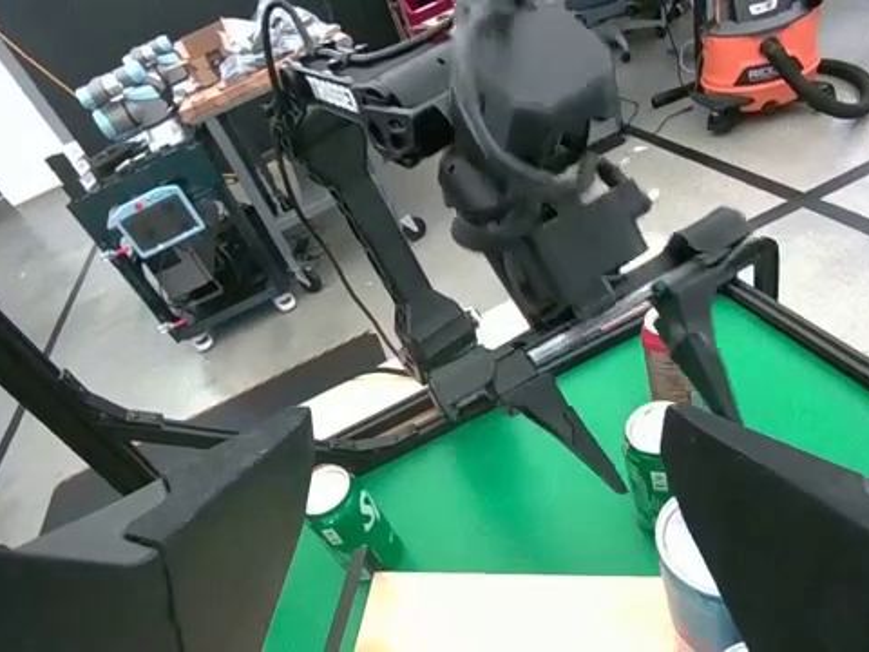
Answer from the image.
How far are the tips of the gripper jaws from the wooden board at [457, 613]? Approx. 34.3 cm.
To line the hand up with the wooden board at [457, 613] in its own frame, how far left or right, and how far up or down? 0.8 cm right; 27.0 cm down.
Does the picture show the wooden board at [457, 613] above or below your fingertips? Below.
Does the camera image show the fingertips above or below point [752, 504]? Above.
